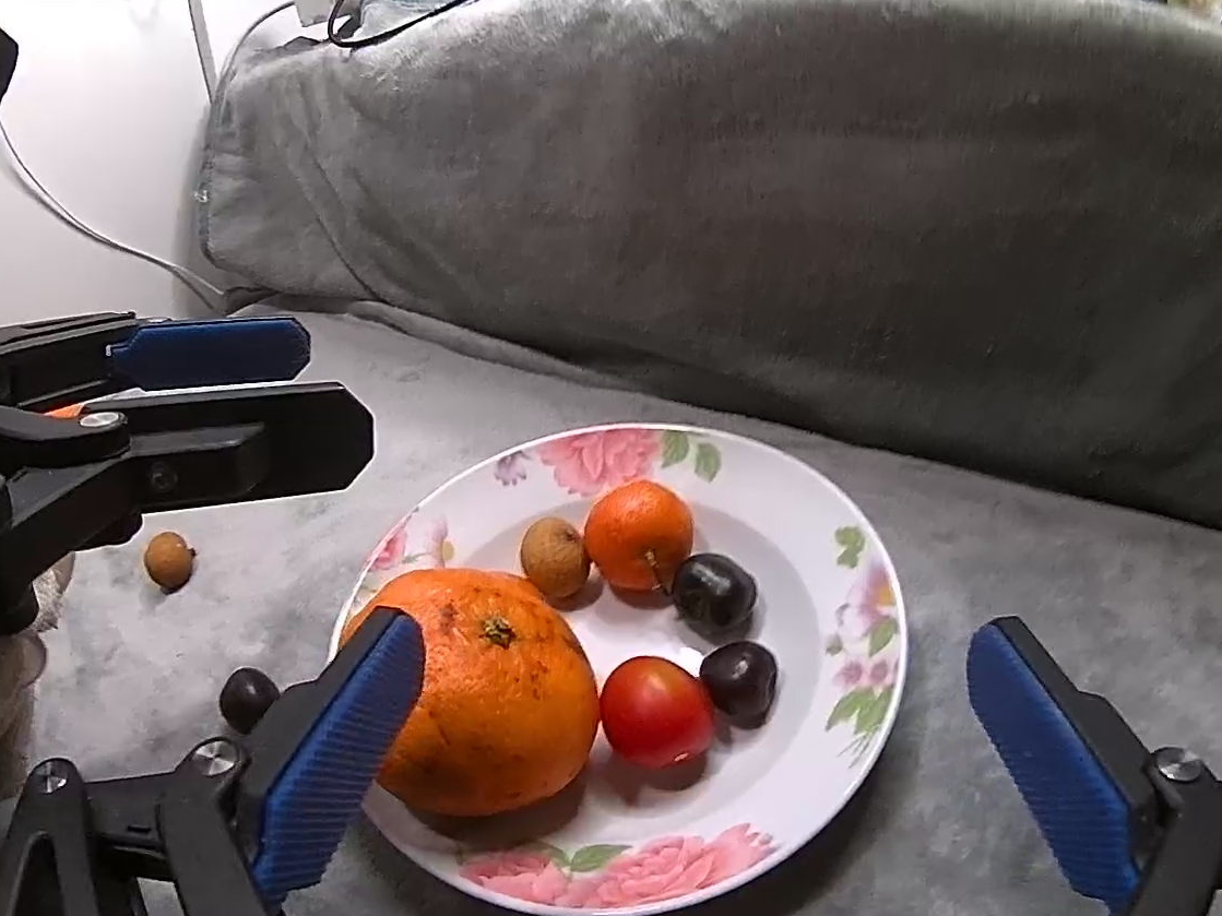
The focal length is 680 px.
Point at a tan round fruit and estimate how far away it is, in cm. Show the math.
Location: (550, 555)
Opposite edges: (527, 529), (583, 585)
Span in the image = sqrt((583 - 527)^2 + (585 - 529)^2) = 79 px
Actual span ≈ 2.7 cm
Depth = focal length * actual span / span in the image = 680 * 2.7 / 79 = 23.2 cm
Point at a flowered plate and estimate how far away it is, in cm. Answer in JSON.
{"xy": [629, 840], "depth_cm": 15.0}
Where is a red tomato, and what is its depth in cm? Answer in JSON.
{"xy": [660, 722], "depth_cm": 16.4}
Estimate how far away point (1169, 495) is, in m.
0.23
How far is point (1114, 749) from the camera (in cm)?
6.8
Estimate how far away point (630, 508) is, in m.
0.22
